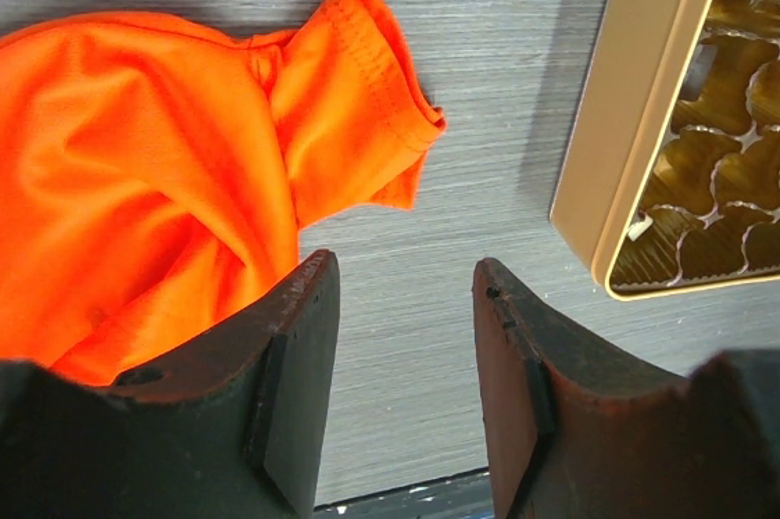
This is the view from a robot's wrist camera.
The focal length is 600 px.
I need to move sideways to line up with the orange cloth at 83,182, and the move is 12 centimeters left.
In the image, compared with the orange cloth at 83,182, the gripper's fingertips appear lower.
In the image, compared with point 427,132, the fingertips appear lower.
